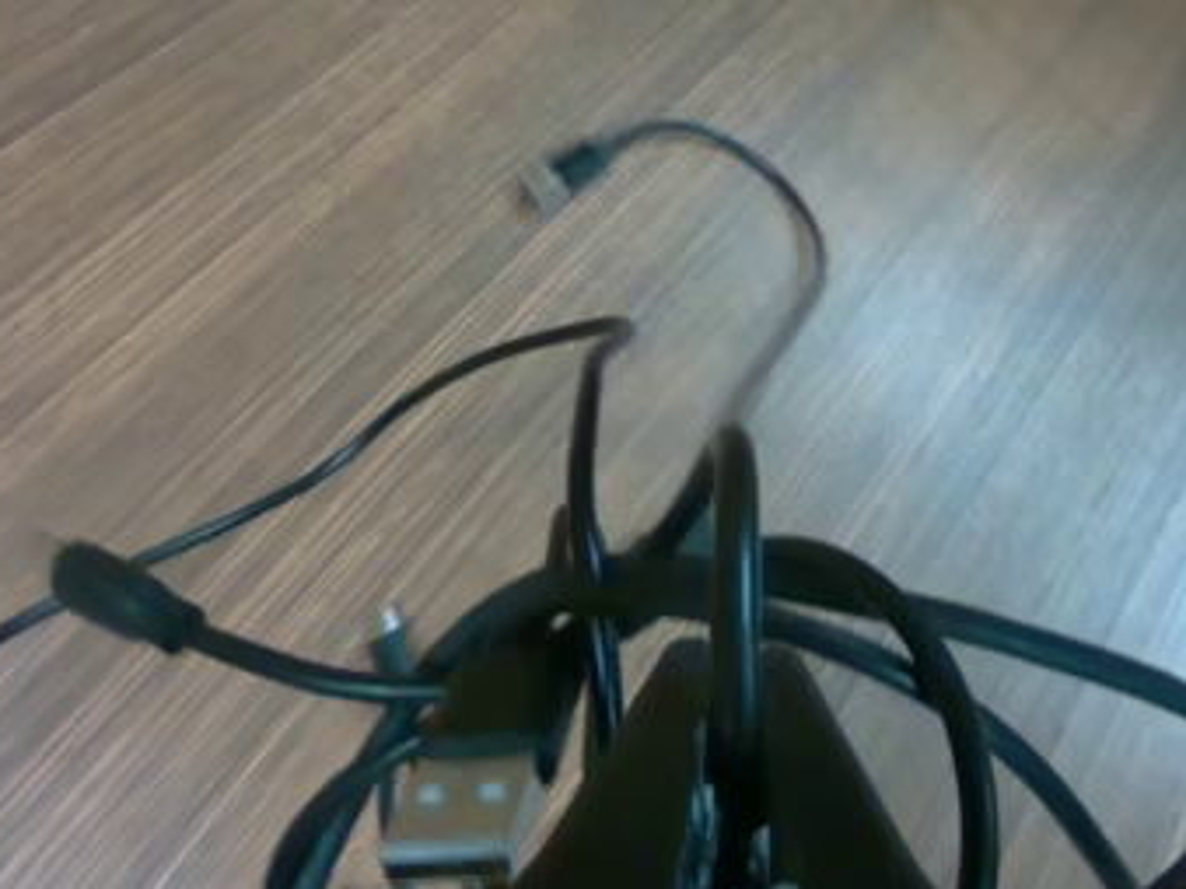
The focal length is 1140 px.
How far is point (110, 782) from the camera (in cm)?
27.9
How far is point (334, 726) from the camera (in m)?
0.299
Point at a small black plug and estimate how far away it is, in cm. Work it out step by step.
Pixel: (106, 589)
Edges: (55, 563), (193, 632)
Size in the image = √((193 − 55)² + (632 − 563)²) = 154 px
Actual size ≈ 4.0 cm
Depth = focal length × actual size ÷ size in the image = 1140 × 4.0 ÷ 154 = 29.6 cm
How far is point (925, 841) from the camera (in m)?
0.333
